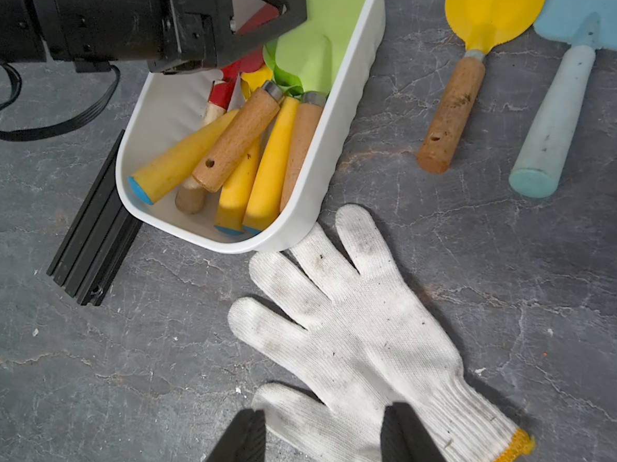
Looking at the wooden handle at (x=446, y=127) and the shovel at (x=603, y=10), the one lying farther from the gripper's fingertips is the shovel.
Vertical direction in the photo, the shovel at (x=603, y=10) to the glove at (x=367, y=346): down.
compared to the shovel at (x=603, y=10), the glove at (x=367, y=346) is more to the left in this shot.
